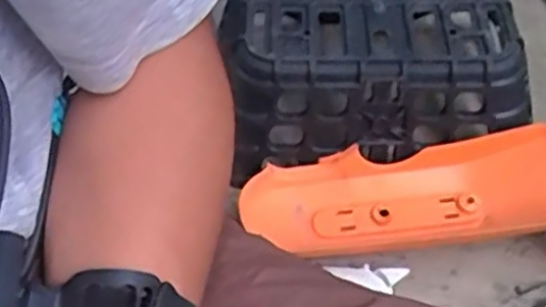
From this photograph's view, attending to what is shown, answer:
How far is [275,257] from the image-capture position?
0.365 metres

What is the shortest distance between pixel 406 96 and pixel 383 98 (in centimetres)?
2.1

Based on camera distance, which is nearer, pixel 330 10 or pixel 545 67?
pixel 330 10

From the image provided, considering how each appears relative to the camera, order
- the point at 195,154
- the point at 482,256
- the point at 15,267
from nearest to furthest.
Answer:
the point at 15,267 → the point at 195,154 → the point at 482,256

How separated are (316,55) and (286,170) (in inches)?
4.18

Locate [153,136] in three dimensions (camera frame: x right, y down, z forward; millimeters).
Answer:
(-54, -8, 351)

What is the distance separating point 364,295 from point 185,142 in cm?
10.7

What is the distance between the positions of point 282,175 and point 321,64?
10.6 cm

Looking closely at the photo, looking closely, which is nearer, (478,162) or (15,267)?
(15,267)

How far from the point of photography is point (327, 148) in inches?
26.64

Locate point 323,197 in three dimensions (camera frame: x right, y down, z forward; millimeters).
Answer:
(44, 39, 671)

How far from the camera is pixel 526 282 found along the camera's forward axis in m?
0.613

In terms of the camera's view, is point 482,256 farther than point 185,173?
Yes

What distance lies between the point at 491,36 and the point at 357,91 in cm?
13.8

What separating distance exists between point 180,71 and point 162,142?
0.038 m

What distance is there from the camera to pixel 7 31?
363 mm

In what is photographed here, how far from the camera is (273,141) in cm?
69.1

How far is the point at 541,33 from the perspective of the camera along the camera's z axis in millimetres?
835

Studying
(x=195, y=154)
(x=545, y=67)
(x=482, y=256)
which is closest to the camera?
(x=195, y=154)

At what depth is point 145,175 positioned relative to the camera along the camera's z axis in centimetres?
34.1

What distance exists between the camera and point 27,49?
1.200 ft

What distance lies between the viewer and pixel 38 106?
37.5 cm

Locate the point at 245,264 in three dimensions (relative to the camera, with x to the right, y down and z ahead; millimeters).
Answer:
(-13, 52, 355)
